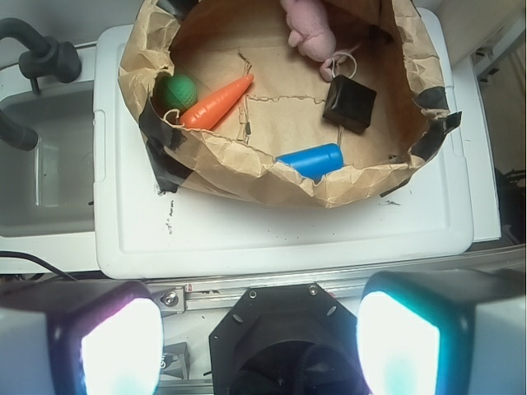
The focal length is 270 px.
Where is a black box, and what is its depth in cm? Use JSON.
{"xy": [348, 107], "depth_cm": 27.0}
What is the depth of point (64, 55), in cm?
29.7
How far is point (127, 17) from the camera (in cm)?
31.0
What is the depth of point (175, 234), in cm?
29.5
